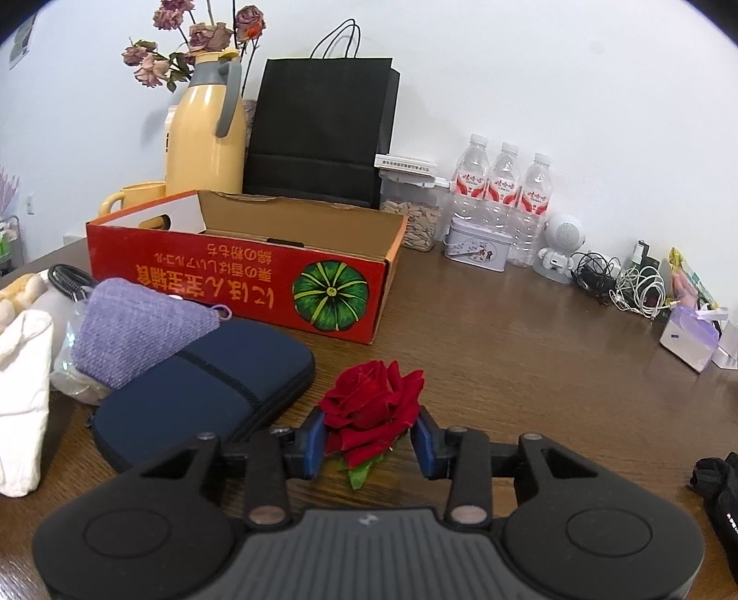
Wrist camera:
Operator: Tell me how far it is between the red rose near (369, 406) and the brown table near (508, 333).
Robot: Estimated: 10.2 inches.
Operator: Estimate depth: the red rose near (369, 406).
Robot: Roughly 5.1 inches.
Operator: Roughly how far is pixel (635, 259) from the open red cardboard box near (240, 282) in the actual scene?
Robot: ~28.3 inches
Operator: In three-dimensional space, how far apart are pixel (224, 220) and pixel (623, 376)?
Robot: Around 22.4 inches.
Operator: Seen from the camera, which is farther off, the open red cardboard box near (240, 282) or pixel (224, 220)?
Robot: Pixel (224, 220) is further.
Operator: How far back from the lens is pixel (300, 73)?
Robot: Maybe 18.9 inches.
